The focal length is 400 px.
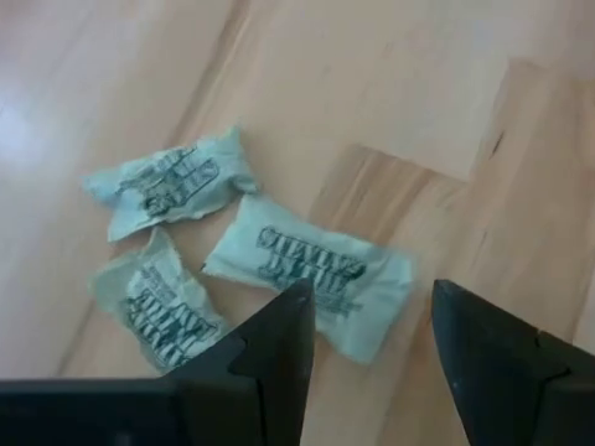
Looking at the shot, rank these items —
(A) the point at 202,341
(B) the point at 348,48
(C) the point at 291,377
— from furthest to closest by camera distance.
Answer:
(B) the point at 348,48
(A) the point at 202,341
(C) the point at 291,377

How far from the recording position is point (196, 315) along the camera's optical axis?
4.91 inches

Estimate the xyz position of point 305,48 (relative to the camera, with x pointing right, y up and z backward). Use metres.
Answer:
(0.003, 0.063, -0.146)

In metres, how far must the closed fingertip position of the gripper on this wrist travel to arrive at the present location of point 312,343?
0.023

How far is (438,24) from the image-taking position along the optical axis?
14.0 cm

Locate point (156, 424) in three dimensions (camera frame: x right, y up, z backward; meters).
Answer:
(-0.012, -0.018, -0.037)

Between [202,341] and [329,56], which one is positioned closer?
[202,341]

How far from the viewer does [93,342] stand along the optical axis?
0.131 m

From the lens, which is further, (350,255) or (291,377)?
(350,255)

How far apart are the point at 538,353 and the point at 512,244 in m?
0.065

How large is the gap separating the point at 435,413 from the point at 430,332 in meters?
0.023

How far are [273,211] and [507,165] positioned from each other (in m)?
0.078

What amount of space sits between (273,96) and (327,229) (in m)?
0.052

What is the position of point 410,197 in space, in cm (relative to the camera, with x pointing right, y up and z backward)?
(3.7, 0.8, -12.7)

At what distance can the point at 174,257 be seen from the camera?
0.428ft

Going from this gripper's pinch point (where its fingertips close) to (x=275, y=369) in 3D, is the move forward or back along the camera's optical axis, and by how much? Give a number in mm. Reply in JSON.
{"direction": "back", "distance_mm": 43}

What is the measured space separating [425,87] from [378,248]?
59 millimetres

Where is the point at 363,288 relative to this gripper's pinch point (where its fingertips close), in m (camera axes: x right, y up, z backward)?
(-0.001, 0.000, -0.013)

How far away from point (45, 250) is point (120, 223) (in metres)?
0.030

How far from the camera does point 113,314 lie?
130mm

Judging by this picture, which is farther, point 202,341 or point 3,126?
point 3,126

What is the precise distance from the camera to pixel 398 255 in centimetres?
12.3

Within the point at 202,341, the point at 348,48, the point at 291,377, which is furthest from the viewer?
the point at 348,48

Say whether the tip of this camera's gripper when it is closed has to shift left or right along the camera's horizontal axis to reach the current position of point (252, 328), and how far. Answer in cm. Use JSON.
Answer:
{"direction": "left", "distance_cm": 3.0}

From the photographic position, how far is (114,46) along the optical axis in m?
0.159

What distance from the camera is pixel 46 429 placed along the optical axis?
0.038 m

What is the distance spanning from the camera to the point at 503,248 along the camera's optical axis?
0.119 meters
